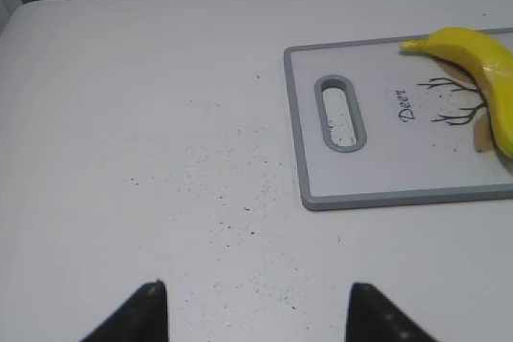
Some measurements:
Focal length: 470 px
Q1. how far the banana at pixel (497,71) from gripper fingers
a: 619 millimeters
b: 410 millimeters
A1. b

